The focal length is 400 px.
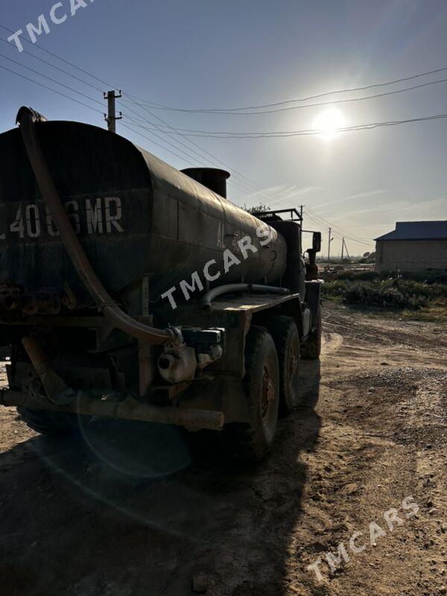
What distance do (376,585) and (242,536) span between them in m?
0.89

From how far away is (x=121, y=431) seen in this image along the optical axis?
15.3 feet

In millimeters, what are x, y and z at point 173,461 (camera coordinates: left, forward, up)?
(486, 3943, -1604)

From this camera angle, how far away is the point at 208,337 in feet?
9.64

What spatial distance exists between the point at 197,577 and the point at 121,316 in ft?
5.39

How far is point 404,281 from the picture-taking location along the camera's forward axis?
2244 centimetres

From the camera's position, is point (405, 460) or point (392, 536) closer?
point (392, 536)

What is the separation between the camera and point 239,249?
468cm

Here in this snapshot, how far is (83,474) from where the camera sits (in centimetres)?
372

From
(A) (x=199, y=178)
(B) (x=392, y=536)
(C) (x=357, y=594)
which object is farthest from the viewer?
(A) (x=199, y=178)

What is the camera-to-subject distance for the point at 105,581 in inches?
94.8

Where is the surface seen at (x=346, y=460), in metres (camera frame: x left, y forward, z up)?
(-1.20, 3.92, -1.59)

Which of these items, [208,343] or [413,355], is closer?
[208,343]

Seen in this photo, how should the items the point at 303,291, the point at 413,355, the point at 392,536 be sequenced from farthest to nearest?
the point at 413,355, the point at 303,291, the point at 392,536

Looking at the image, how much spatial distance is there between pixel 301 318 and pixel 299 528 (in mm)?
3644

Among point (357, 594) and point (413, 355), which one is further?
point (413, 355)

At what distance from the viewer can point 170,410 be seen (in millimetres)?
2980

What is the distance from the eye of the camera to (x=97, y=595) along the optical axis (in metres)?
2.30

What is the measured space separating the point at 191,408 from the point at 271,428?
53.5 inches

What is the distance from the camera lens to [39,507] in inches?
126

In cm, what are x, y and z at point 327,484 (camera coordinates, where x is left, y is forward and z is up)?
(-90, 349, -162)

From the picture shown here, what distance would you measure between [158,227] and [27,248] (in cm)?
114

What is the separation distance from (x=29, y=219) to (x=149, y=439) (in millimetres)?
2618
